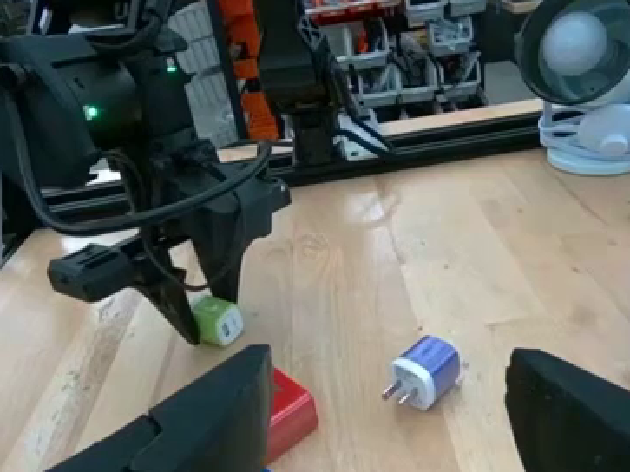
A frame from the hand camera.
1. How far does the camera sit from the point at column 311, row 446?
approx. 32.8 cm
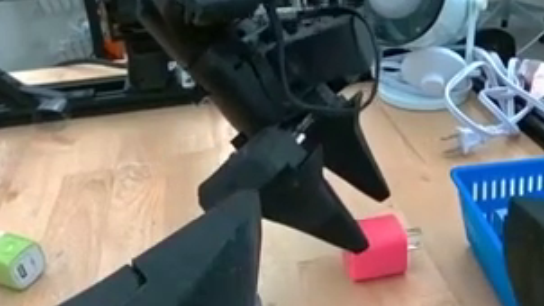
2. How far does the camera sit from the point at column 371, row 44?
approx. 35.7 cm
